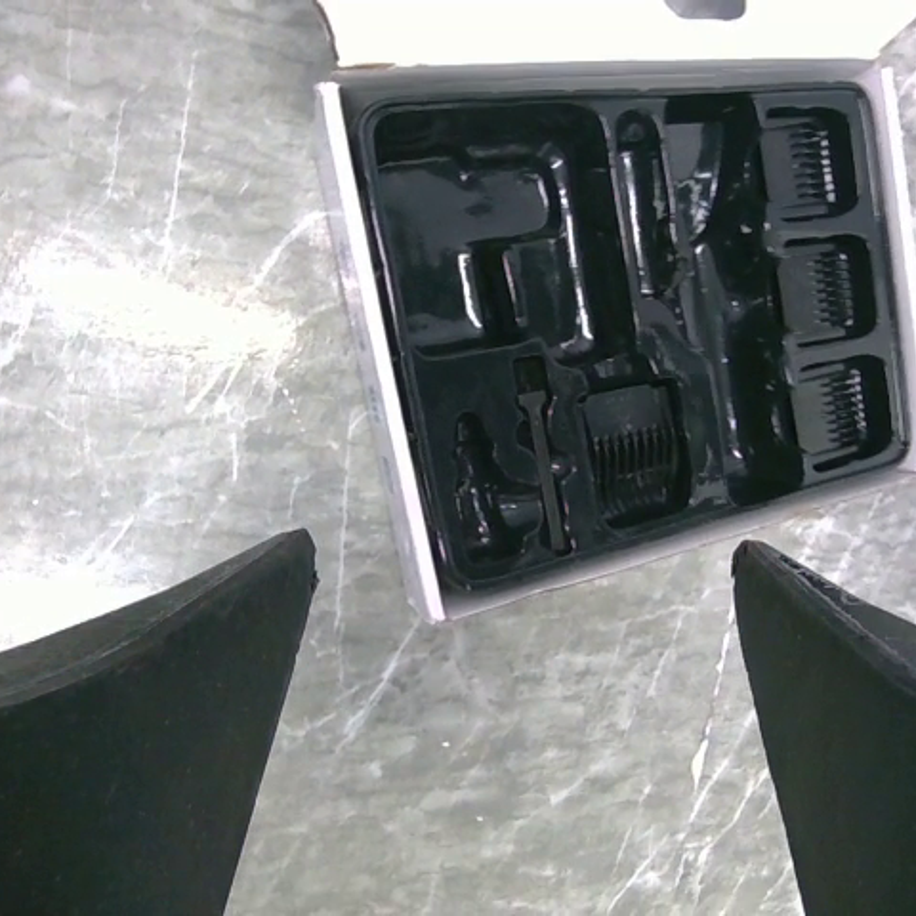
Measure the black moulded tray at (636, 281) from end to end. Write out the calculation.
Physical span ≈ 19.9 cm
Opposite edges: (600, 75), (686, 527)
Apparent span = sqrt((686 - 600)^2 + (527 - 75)^2) = 460 px
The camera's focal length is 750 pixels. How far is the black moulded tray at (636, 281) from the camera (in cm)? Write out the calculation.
Depth = focal length * physical span / apparent span = 750 * 19.9 / 460 = 32.4 cm
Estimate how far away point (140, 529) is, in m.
0.305
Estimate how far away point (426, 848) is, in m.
0.360
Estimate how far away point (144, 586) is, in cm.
30.7
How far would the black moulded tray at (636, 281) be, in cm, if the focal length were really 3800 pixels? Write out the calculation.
Depth = focal length * physical span / apparent span = 3800 * 19.9 / 460 = 164.4 cm
